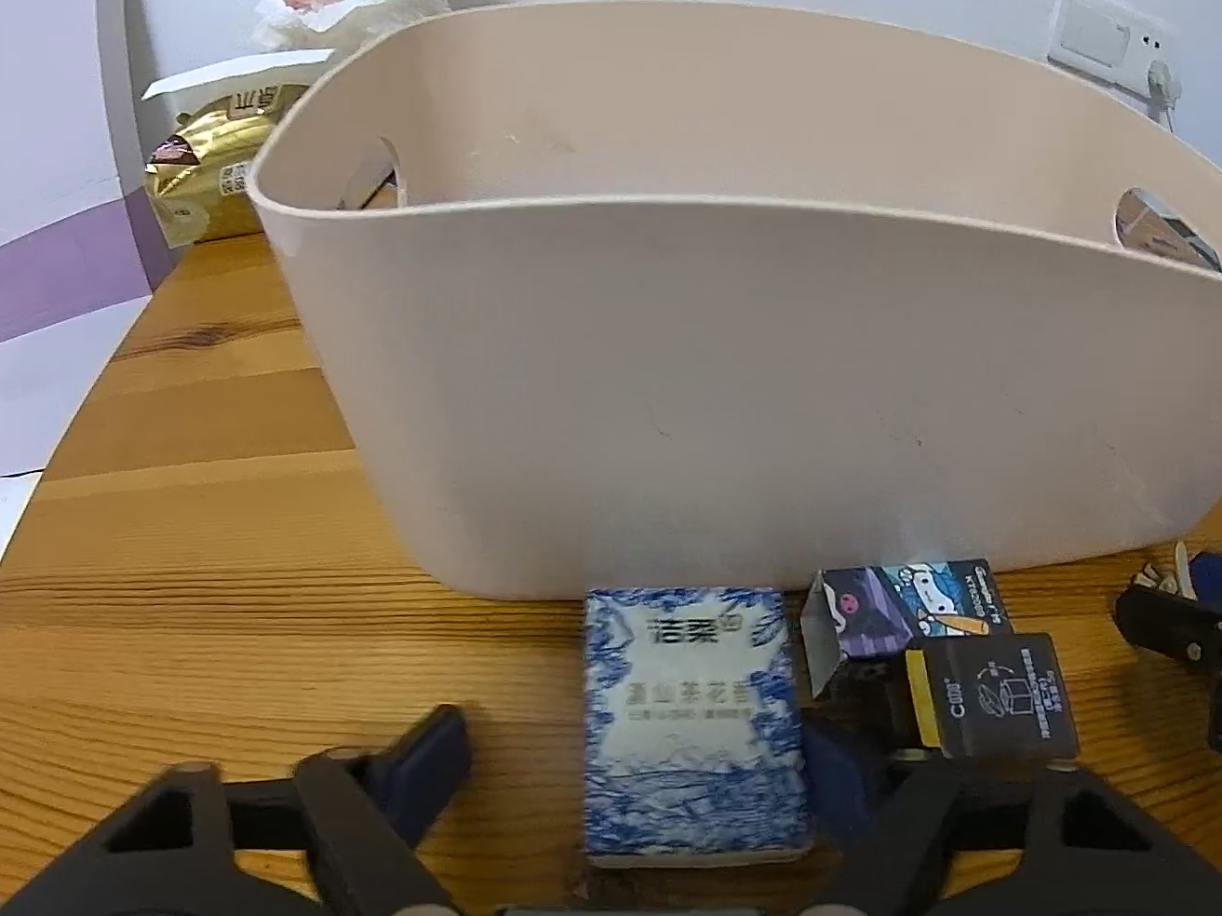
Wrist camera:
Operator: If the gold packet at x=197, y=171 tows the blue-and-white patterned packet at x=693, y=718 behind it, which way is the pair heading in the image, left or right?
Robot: left
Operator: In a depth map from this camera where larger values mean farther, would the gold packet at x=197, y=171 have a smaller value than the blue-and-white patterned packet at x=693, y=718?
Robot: no
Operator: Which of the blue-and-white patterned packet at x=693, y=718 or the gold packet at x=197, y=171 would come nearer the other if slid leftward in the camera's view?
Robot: the blue-and-white patterned packet
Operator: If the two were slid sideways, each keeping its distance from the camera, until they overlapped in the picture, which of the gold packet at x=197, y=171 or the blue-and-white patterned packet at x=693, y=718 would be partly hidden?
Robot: the gold packet
